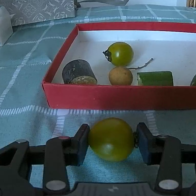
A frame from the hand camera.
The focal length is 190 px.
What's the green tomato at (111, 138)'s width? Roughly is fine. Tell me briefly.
Probably around 32 mm.
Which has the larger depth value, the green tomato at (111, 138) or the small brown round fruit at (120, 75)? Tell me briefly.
The small brown round fruit sits farther back.
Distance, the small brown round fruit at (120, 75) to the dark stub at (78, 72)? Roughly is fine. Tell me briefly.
Looks like 45 mm.
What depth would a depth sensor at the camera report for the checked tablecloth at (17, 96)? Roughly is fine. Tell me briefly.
About 219 mm.
